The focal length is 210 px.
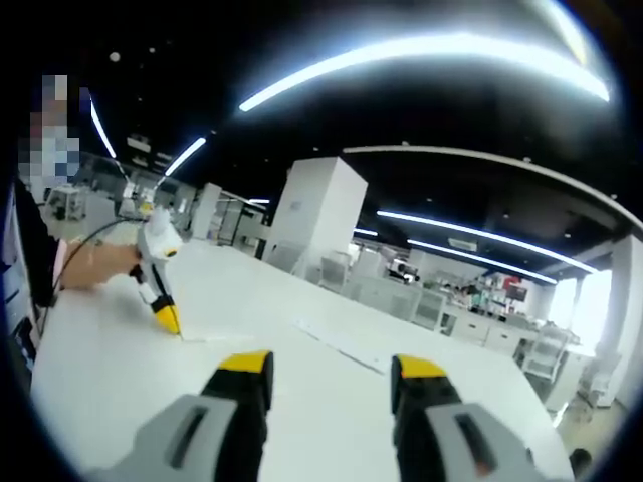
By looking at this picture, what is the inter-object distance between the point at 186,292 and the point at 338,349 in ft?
1.38

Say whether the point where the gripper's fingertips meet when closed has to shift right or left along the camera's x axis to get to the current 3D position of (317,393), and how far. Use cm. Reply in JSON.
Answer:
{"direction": "left", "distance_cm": 3.0}

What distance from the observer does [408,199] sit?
4137mm

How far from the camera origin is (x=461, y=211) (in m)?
3.60

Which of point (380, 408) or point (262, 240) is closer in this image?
point (380, 408)

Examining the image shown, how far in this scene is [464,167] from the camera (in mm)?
2368

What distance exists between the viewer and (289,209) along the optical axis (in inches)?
143.73

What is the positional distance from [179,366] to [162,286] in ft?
0.48

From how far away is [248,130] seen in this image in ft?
10.18

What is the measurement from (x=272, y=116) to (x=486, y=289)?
18.832 feet

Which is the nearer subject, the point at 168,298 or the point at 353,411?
the point at 353,411

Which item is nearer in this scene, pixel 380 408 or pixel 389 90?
pixel 380 408

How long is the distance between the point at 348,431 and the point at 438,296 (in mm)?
2021

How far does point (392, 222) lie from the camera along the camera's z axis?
5199 mm

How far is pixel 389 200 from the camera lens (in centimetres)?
454.3

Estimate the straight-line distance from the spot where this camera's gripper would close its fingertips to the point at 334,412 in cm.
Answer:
18.4

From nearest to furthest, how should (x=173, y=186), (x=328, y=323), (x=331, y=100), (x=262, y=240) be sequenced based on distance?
(x=328, y=323) < (x=331, y=100) < (x=262, y=240) < (x=173, y=186)

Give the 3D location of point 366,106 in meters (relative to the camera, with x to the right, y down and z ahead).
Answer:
(0.433, -1.842, 2.051)

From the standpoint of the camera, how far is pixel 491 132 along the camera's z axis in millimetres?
1523

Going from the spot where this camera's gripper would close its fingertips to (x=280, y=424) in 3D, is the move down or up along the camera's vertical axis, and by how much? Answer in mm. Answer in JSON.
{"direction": "down", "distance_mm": 134}

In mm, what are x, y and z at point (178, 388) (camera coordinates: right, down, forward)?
(-179, 153, 165)

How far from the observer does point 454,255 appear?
4.62 m

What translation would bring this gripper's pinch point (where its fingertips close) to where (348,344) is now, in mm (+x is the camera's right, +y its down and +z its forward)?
(33, 161, 369)

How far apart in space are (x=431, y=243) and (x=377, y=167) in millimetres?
2629

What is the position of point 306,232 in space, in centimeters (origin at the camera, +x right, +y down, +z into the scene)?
(-37.0, -41.3, 330.1)

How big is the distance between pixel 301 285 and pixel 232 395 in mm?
1129

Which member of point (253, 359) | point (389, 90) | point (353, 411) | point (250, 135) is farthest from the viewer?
point (250, 135)
